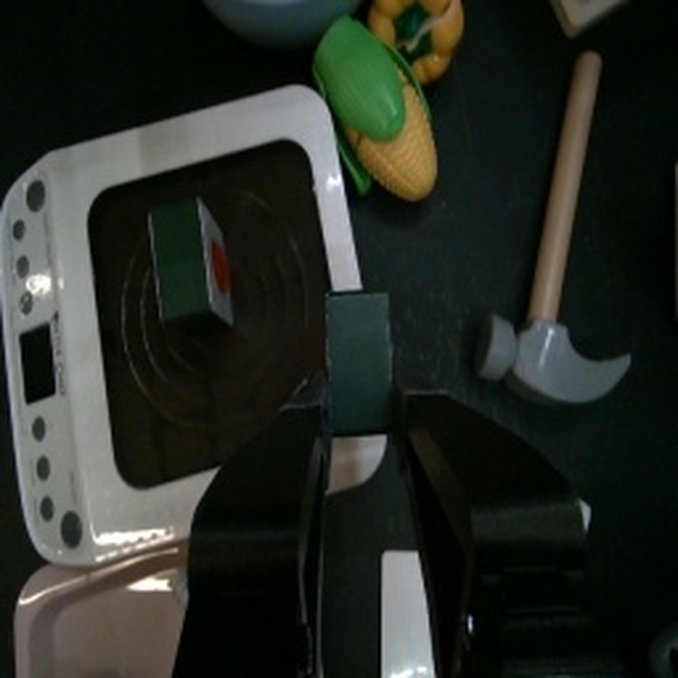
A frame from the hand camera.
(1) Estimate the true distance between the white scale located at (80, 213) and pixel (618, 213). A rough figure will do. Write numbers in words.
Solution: twenty-nine centimetres
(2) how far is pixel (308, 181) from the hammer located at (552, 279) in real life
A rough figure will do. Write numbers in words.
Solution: thirteen centimetres
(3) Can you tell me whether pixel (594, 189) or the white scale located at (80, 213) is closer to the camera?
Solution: the white scale located at (80, 213)
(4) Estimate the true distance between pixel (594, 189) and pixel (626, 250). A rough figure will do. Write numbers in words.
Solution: three centimetres
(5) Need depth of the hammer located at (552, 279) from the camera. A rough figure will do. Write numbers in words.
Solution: twenty-two centimetres
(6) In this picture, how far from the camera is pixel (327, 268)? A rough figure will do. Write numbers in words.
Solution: twenty centimetres
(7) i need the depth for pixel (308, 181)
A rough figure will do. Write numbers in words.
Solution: twenty-one centimetres
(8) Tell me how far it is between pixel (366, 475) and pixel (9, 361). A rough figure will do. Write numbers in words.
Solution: seventeen centimetres
